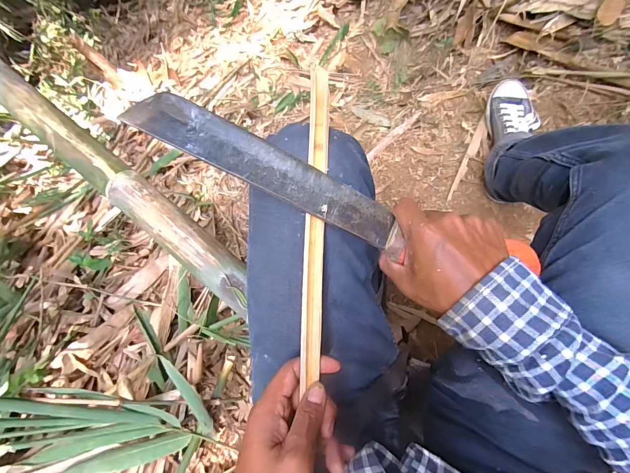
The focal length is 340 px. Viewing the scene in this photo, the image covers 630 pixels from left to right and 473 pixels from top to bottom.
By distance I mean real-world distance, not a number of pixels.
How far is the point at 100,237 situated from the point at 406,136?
0.994 meters

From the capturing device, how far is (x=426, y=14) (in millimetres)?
1121

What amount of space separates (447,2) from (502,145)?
0.619m

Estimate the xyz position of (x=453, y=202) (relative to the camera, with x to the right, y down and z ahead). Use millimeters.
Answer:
(318, -78, 789)

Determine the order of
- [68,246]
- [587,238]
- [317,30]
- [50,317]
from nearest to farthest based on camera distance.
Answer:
[587,238] → [50,317] → [68,246] → [317,30]

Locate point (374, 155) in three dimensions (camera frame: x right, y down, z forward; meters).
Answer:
(0.170, -0.231, 0.974)

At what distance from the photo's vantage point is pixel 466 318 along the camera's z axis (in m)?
0.258

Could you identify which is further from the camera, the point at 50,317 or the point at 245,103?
the point at 245,103

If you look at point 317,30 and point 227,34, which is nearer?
point 317,30

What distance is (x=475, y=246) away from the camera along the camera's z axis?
0.269 m

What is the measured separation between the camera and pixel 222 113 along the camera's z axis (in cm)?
141.2

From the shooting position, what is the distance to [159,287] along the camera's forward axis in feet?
2.905

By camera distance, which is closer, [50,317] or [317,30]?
[50,317]

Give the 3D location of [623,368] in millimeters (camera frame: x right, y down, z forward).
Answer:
(207, 88, 230)

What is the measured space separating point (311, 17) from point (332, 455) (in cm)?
195.2

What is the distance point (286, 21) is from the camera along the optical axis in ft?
6.038

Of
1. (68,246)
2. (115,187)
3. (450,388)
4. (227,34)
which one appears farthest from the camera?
(227,34)

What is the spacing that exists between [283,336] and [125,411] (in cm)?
38.0

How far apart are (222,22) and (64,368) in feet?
7.707

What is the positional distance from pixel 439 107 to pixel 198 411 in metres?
0.905

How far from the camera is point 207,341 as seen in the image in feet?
2.374

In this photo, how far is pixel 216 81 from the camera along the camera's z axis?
168.3 cm

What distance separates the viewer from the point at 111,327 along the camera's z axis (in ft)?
2.714
